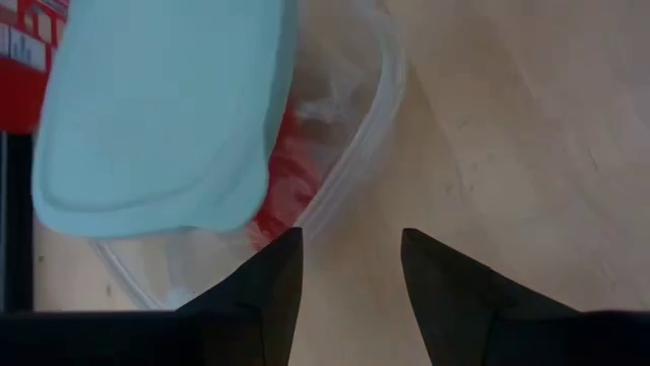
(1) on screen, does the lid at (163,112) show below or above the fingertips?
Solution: above
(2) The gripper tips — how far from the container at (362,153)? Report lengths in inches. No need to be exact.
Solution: 3
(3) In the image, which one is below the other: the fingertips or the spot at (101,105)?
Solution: the fingertips
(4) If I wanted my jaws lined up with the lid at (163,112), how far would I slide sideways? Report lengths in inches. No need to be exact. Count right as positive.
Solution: -3
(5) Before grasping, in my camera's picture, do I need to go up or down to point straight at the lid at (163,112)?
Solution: up
